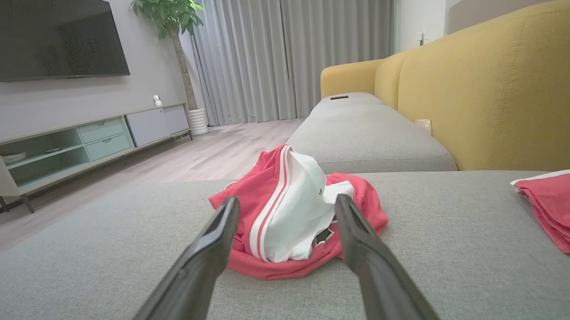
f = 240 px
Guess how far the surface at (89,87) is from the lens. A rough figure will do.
Approximately 2.3 m.
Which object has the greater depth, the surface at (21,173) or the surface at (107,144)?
The surface at (107,144) is more distant.
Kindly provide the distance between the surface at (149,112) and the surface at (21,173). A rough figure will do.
1.2 m or so.
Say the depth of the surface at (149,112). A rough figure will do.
Estimated at 2.5 m.
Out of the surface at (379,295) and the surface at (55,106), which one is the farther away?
The surface at (55,106) sits farther back.
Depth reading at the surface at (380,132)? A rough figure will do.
Roughly 0.8 m.
